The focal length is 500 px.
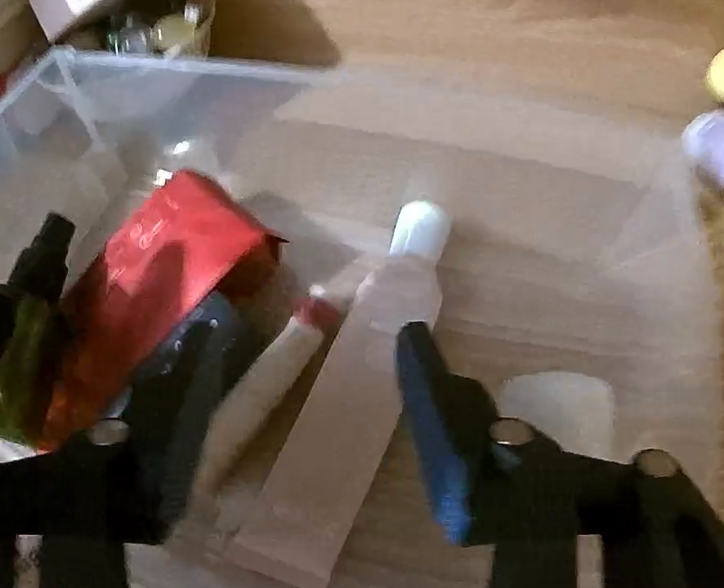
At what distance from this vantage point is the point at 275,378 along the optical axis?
0.166 m

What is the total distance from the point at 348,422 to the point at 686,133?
0.201 m

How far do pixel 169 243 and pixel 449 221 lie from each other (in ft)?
0.361

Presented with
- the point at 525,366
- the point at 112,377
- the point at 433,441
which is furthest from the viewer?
the point at 525,366

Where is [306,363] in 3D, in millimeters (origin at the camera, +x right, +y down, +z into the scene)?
(-19, 25, 174)

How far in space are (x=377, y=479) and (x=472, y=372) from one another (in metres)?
0.053

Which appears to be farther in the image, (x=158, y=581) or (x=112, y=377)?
(x=112, y=377)

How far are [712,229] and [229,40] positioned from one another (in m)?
0.303

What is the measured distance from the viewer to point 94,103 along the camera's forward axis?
0.195 metres

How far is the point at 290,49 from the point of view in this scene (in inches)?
10.98

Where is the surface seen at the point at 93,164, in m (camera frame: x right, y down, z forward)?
(-0.131, -0.061, 0.216)

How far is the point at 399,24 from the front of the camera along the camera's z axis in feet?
0.831

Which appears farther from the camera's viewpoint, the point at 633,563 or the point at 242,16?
the point at 242,16

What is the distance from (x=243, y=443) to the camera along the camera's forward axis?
162mm

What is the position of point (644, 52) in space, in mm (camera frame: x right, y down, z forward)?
(165, -127, 229)

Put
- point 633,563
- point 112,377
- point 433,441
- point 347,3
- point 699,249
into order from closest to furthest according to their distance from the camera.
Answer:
point 633,563
point 433,441
point 699,249
point 112,377
point 347,3

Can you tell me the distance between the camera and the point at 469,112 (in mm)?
155

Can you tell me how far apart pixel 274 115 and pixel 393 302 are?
82 mm

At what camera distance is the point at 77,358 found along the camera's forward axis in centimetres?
16.9

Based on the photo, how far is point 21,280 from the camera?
0.536ft

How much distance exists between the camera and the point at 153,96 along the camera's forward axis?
0.601 feet

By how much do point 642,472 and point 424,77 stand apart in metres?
0.258

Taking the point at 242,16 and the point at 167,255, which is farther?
the point at 242,16
